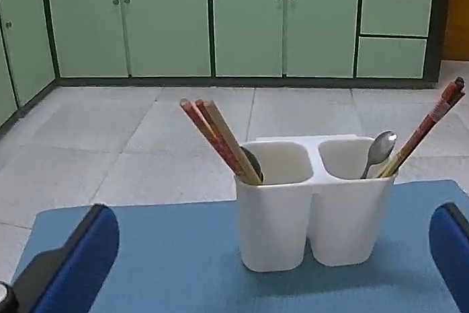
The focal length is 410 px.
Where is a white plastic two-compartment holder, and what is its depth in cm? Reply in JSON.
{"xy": [314, 194], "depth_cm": 36.3}
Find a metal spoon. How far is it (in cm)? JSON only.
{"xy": [381, 146], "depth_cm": 40.2}
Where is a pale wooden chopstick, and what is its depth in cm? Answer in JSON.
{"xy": [457, 88], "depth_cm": 31.0}
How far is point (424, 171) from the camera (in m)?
1.453
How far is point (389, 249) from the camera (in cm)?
43.5
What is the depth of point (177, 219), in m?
0.480
